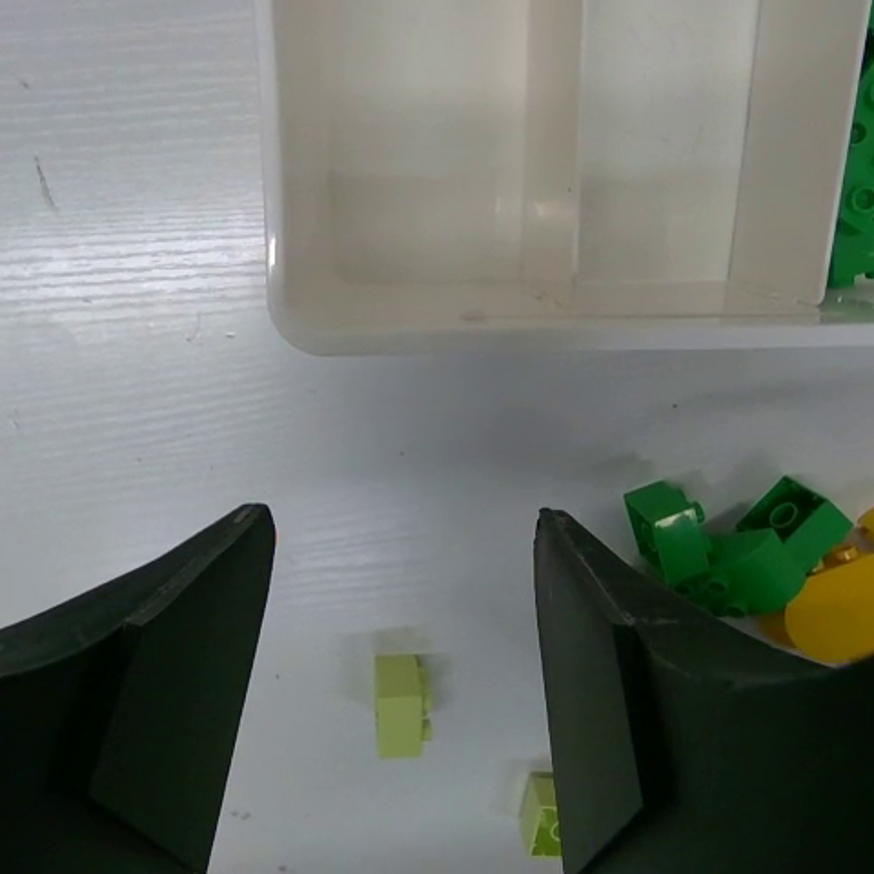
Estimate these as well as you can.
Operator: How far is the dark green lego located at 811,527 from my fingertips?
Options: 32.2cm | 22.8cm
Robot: 22.8cm
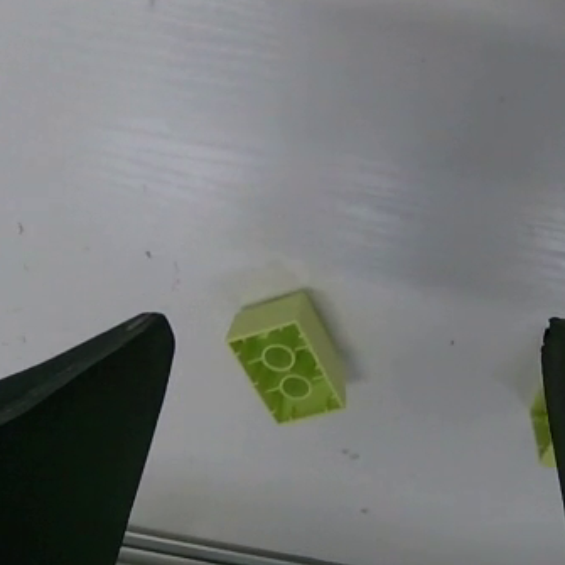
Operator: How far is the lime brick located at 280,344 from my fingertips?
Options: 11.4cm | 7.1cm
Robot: 11.4cm
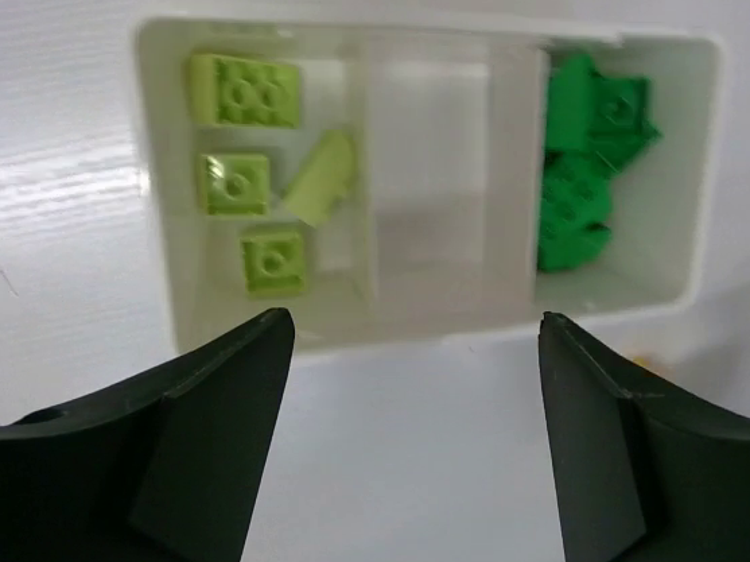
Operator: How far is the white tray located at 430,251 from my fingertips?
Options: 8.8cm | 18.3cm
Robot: 18.3cm
